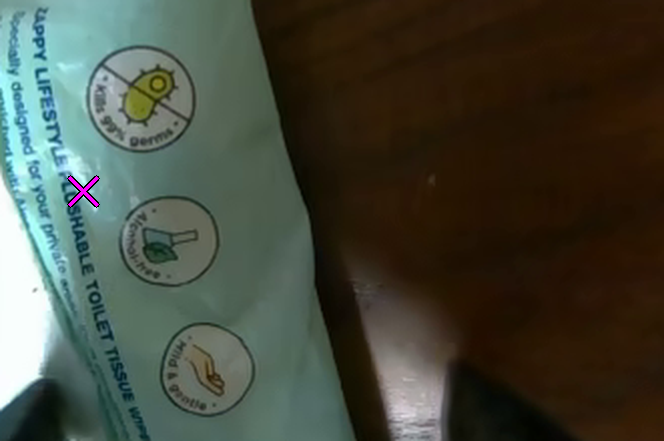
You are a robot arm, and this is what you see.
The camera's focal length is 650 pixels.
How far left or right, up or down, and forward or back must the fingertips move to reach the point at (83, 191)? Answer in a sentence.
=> The fingertips need to go 1.9 cm to the left, 3.7 cm up and 0.2 cm forward.
